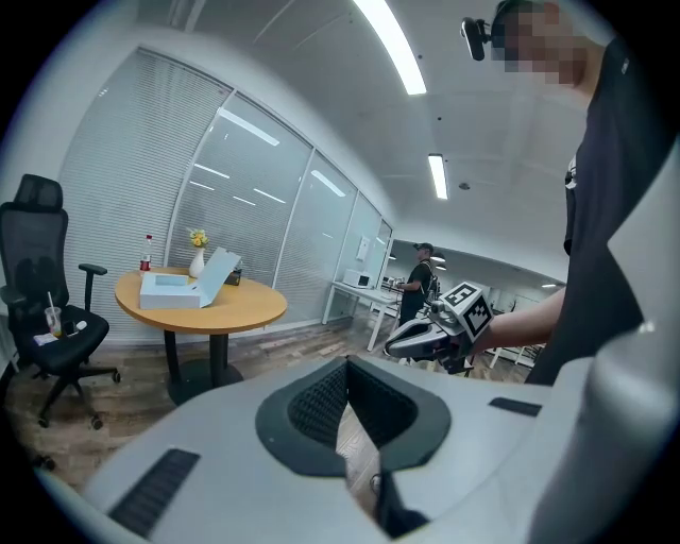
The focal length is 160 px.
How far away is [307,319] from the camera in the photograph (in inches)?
94.01

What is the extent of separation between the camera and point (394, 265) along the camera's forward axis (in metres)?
4.82

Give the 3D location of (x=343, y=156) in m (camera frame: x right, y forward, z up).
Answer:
(0.017, 2.113, 1.781)

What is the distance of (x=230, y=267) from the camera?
2.088 feet

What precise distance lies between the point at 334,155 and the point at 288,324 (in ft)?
8.13

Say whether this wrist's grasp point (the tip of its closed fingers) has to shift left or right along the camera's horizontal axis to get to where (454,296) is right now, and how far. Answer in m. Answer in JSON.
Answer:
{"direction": "right", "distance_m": 0.199}

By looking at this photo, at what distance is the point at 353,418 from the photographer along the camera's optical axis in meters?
0.96

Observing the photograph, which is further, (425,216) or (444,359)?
(425,216)

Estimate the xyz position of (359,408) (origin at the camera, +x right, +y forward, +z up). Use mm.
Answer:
(11, 82, -84)

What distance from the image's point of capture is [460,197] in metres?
3.16

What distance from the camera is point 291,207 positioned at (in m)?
1.71

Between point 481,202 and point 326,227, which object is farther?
point 481,202

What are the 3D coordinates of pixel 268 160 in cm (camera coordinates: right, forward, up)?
(-74.6, 132.8, 113.6)

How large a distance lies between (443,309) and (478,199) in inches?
175.44

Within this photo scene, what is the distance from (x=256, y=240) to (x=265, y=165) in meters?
0.77

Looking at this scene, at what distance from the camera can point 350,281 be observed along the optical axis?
2.61m

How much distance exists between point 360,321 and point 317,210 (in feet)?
7.75

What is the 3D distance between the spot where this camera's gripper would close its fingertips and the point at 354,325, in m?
3.04

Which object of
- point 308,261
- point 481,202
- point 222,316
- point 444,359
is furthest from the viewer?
point 481,202

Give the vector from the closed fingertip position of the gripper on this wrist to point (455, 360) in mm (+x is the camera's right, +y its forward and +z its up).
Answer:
(203, 132, -110)

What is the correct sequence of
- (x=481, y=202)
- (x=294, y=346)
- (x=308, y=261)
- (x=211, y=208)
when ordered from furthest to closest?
(x=481, y=202) → (x=308, y=261) → (x=294, y=346) → (x=211, y=208)

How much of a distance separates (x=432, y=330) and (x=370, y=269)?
3459 mm

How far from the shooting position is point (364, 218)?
9.680ft

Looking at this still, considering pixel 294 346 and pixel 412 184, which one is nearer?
pixel 294 346

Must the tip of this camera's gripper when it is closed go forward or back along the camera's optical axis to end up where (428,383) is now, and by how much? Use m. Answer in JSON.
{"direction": "back", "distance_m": 0.048}

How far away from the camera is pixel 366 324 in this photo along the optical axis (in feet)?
10.50

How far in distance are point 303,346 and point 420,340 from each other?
1.88 meters
